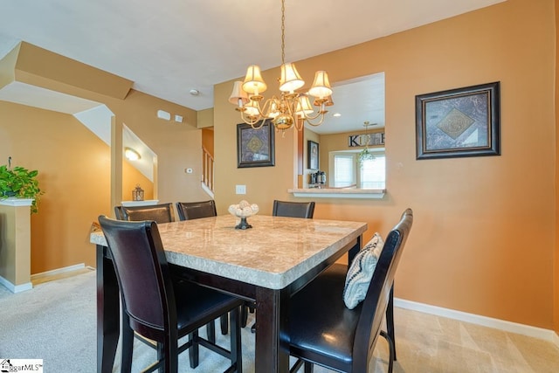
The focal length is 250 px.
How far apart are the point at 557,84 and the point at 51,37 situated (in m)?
4.32

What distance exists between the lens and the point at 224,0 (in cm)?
197

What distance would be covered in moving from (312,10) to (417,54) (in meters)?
1.05

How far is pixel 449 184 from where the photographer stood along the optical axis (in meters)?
2.19

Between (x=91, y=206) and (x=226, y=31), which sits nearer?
(x=226, y=31)

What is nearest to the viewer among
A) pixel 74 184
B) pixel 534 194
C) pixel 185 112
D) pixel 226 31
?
pixel 534 194

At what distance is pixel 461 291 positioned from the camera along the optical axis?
2.16m

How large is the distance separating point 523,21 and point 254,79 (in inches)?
84.1

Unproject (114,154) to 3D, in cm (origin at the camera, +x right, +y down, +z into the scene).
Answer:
(-226, -44, 347)

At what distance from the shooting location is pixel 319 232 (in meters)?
1.47

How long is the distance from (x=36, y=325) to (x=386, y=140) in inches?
136

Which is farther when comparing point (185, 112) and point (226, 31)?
point (185, 112)

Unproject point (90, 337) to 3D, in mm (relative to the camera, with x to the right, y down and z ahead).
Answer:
(-1406, 1124, 1880)

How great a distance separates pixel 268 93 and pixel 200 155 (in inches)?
88.7

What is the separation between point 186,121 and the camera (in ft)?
15.1

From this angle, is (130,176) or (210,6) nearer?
(210,6)

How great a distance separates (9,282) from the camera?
2.84 m

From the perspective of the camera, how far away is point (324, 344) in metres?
0.94

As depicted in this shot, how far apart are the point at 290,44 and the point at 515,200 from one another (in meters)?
2.42

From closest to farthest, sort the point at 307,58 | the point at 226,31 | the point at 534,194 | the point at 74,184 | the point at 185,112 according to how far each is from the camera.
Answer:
the point at 534,194, the point at 226,31, the point at 307,58, the point at 74,184, the point at 185,112

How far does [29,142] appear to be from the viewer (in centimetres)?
343

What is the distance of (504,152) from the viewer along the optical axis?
1.99 metres

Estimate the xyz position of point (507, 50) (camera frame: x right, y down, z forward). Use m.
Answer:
(1.79, -1.07, 1.99)
